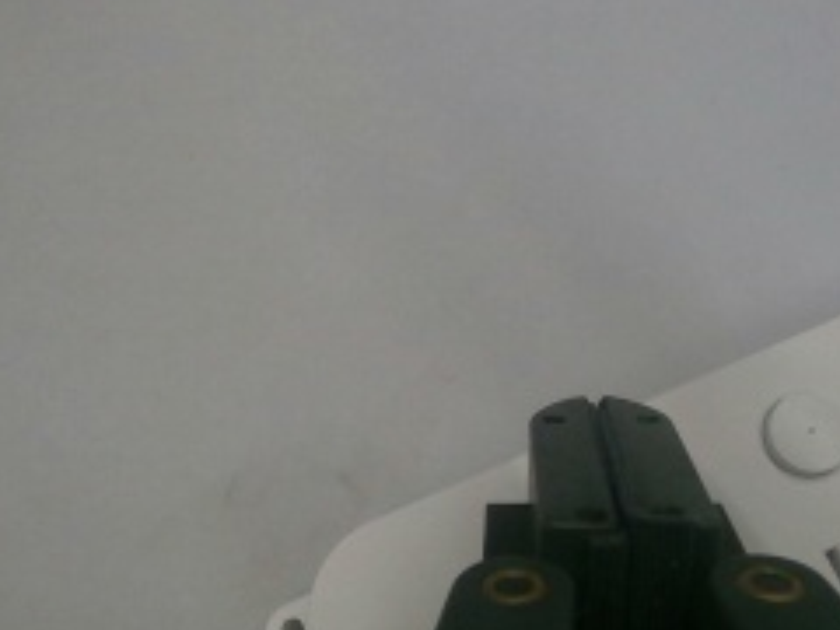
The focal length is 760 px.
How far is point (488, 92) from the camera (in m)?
0.189
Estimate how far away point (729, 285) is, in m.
0.174
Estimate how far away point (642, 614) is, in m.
0.075
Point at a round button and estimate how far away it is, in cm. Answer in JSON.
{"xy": [806, 432], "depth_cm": 12.9}
